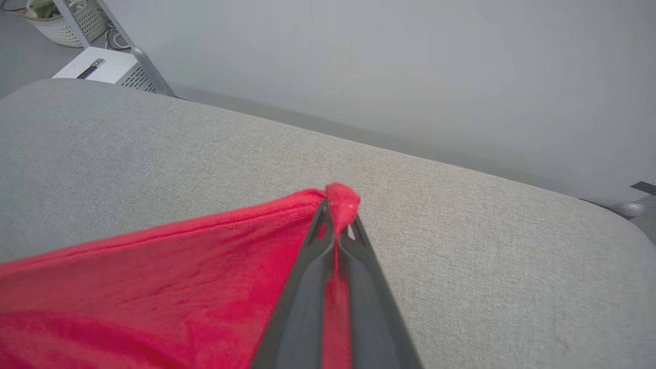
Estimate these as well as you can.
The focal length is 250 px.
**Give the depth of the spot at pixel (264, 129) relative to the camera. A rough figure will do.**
Roughly 0.35 m from the viewpoint.

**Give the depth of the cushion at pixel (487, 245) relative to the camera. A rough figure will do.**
Roughly 0.27 m from the viewpoint.

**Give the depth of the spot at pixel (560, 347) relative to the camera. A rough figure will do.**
Roughly 0.22 m from the viewpoint.

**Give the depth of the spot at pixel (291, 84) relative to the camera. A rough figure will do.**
Roughly 0.53 m from the viewpoint.

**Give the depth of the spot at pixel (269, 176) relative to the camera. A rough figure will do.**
Roughly 0.31 m from the viewpoint.

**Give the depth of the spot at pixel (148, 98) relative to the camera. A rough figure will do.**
Roughly 0.39 m from the viewpoint.

